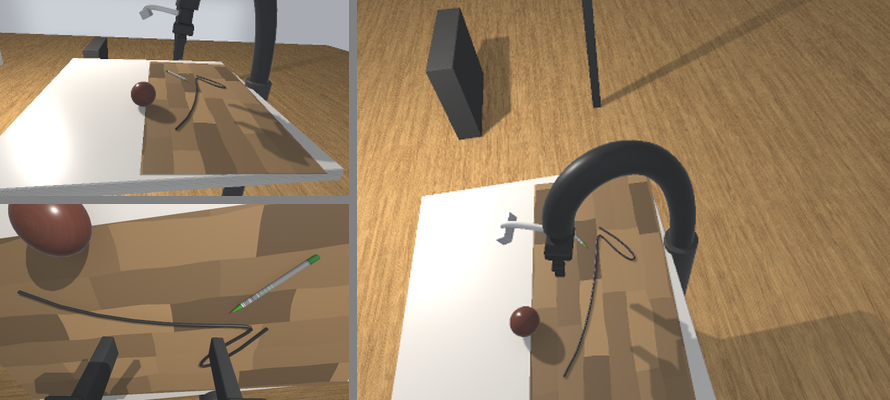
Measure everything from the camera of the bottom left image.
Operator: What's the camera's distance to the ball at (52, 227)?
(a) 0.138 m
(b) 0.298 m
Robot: a
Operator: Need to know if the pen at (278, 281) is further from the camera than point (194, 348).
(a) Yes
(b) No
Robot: b
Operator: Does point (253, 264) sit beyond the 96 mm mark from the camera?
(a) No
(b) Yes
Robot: b
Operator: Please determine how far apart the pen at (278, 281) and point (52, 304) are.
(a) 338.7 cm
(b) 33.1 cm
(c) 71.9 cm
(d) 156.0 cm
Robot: b
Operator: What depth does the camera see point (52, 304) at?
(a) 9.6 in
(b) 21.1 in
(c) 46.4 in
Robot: a
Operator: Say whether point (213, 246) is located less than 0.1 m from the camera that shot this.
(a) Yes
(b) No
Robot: b
